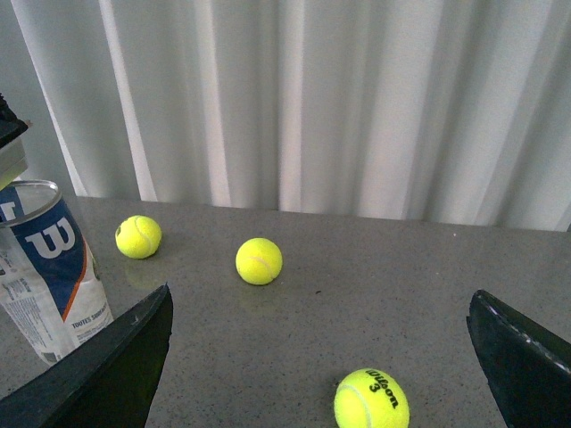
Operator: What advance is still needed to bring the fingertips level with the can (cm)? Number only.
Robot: 13.5
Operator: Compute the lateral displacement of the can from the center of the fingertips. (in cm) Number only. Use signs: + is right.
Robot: -19.4
